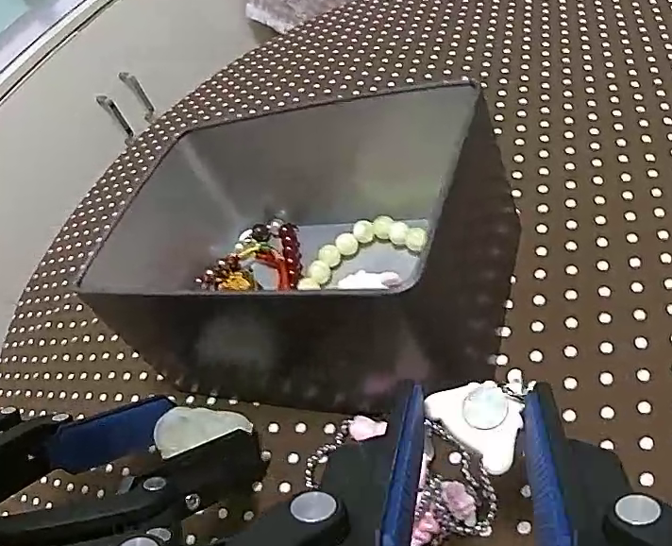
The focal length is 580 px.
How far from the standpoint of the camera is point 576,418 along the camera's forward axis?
16.3 cm

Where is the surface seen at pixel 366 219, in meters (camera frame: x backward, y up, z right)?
(-0.260, 0.024, 0.014)

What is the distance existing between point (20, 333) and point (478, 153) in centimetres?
31.3

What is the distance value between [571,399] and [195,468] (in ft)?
0.386

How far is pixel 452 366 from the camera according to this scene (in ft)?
0.522

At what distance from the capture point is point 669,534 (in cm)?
6.1

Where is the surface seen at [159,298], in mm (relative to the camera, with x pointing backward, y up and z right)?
(-180, -8, -56)

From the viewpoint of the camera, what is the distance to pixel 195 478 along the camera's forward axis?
164 mm

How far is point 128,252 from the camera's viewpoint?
23.1cm

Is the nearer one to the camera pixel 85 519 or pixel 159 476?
pixel 85 519

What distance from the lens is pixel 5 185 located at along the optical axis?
751mm

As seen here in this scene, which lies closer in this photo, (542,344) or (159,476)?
(159,476)

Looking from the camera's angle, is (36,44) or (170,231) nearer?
(170,231)

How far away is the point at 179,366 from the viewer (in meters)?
0.220

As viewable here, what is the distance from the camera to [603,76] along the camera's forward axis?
26.8cm

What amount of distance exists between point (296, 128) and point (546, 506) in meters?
0.185

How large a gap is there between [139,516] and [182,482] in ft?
0.079

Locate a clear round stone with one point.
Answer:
(481, 417)
